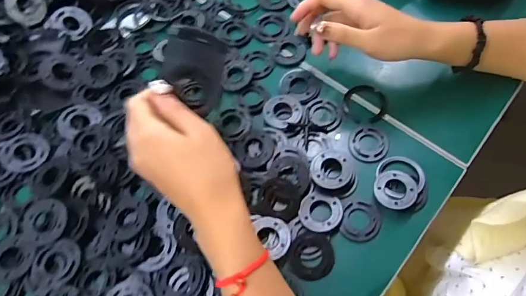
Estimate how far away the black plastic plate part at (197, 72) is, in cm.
35.9
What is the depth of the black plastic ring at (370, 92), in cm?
45.9
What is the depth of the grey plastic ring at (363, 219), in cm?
39.4
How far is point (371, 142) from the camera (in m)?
0.429
